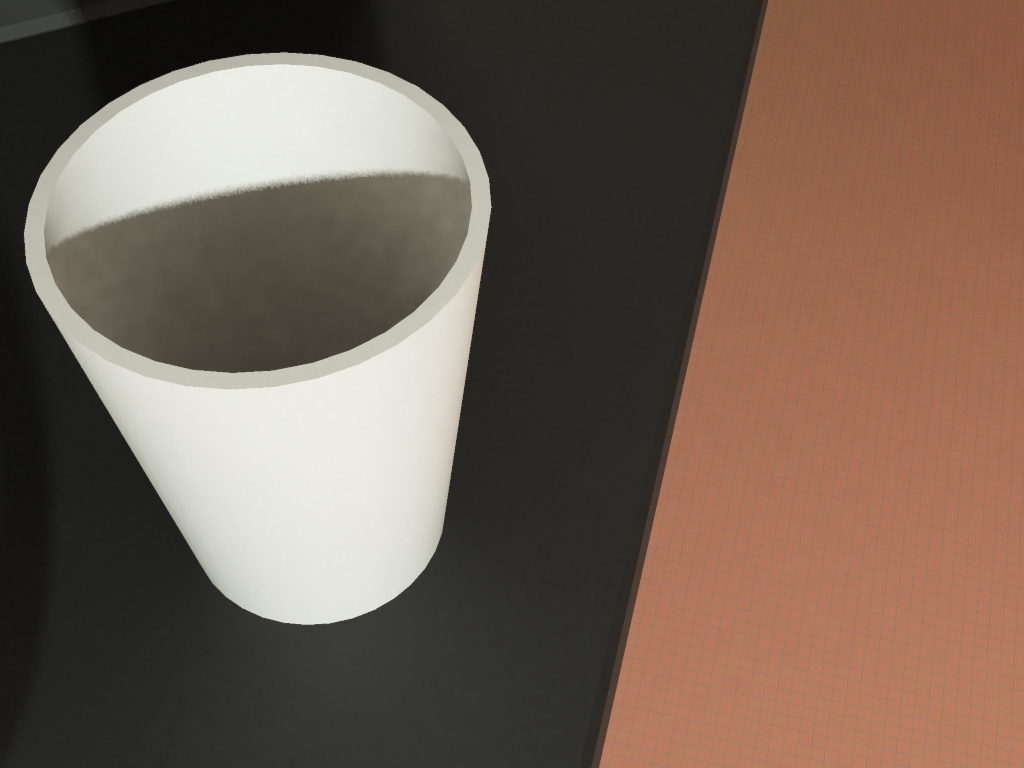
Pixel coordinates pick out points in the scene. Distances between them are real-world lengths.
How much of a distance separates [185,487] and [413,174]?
0.07 meters

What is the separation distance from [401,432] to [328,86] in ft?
0.20

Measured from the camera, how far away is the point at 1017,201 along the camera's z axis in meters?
1.28

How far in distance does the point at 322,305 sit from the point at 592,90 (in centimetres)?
11.9

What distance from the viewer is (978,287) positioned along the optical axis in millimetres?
1225

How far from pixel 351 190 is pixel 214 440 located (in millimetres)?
64

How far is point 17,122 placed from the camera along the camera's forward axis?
0.38 meters

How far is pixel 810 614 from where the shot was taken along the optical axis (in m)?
1.05

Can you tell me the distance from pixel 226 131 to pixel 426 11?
0.491 ft

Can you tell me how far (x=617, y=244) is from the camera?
13.96 inches

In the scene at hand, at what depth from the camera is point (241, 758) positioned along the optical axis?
27.8 centimetres

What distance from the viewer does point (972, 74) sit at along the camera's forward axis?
1.38 m

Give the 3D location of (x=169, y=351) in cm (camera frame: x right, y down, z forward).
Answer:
(-6.3, -0.6, 28.6)

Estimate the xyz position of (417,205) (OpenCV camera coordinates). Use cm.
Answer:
(-1.6, -3.1, 26.9)

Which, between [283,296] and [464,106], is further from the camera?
[464,106]

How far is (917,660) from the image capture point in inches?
40.35

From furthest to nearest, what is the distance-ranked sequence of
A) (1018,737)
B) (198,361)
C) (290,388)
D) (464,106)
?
1. (1018,737)
2. (464,106)
3. (198,361)
4. (290,388)

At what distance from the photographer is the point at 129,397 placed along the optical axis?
0.23 metres

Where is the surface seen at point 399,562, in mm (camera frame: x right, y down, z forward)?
(-21, 33, 287)

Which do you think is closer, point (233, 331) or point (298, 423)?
point (298, 423)

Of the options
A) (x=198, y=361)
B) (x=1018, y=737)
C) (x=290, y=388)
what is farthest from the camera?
(x=1018, y=737)

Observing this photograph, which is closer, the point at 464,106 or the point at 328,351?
the point at 328,351
